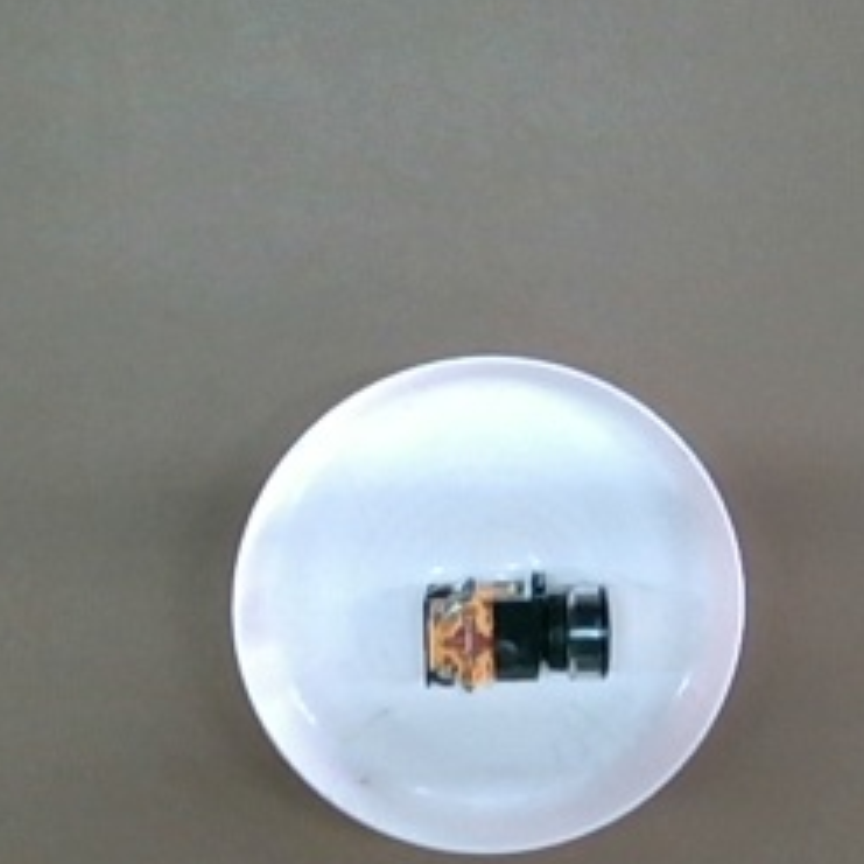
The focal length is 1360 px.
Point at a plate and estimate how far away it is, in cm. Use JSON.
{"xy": [501, 473], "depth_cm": 49.1}
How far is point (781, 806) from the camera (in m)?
0.535
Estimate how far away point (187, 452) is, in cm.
48.7
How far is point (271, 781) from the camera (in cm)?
51.8
